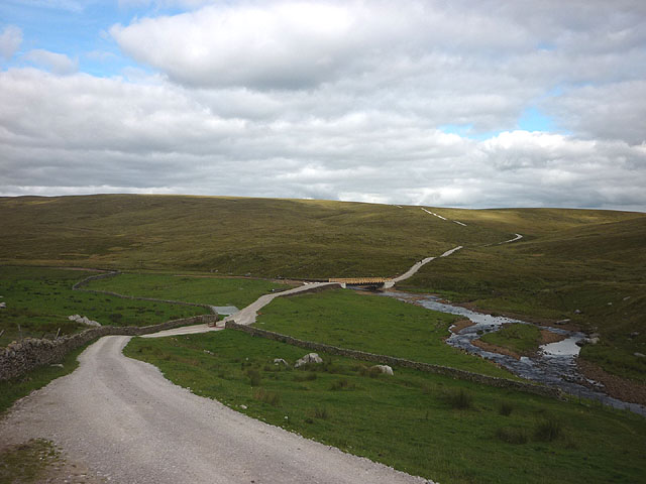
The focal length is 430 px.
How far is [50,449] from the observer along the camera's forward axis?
14.3 meters

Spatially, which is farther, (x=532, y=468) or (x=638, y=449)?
(x=638, y=449)

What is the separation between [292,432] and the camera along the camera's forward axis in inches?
687

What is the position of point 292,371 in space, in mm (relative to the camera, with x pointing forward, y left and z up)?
(32406, 2346, -9882)

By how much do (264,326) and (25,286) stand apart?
166 feet

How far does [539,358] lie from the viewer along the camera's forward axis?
4262 centimetres

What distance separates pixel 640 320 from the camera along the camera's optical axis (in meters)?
50.7

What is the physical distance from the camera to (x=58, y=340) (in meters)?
29.6

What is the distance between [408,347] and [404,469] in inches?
1159

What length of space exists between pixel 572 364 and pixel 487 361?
853 cm

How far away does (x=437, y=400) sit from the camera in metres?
27.0

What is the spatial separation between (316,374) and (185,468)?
18.6 m

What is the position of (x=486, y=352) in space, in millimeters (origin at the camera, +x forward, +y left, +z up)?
(44125, -16912, -11466)

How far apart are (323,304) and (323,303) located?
0.94 meters

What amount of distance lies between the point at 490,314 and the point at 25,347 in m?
61.9

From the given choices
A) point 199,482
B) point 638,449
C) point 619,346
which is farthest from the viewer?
point 619,346

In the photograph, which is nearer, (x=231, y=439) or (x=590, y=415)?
(x=231, y=439)

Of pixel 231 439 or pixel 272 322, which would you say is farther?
pixel 272 322

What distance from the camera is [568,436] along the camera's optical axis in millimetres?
22000

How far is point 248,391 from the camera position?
24.0 metres

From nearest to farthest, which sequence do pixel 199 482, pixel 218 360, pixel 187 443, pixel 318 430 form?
1. pixel 199 482
2. pixel 187 443
3. pixel 318 430
4. pixel 218 360

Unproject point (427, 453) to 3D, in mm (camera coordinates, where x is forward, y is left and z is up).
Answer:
(17797, -4371, -8848)

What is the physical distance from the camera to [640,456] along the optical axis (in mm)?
20656
